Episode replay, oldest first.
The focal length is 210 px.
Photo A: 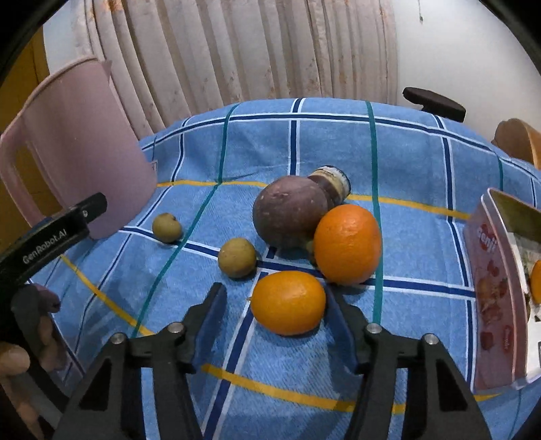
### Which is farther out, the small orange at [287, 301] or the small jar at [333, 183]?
The small jar

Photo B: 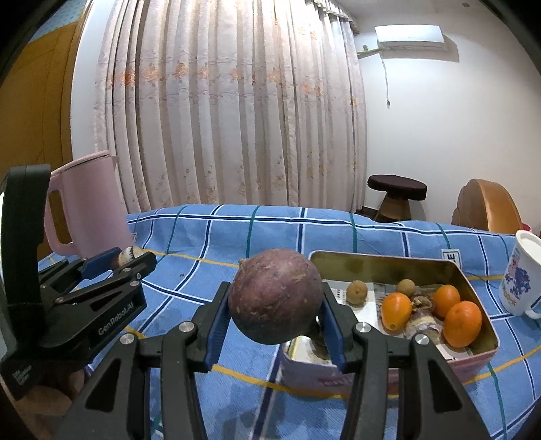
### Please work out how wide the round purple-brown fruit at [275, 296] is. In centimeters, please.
~4.2 centimetres

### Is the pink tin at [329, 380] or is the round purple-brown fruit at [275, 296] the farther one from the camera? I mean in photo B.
The pink tin

